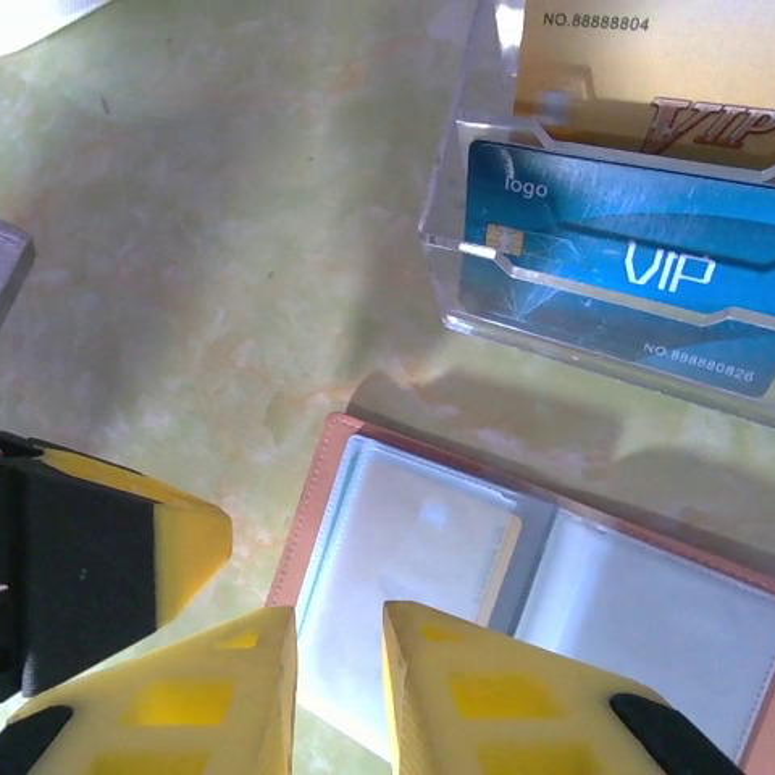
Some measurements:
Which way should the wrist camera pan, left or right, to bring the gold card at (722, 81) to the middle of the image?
right

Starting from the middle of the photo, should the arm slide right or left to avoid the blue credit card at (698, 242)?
left

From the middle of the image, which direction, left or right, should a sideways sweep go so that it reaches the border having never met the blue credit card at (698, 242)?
left

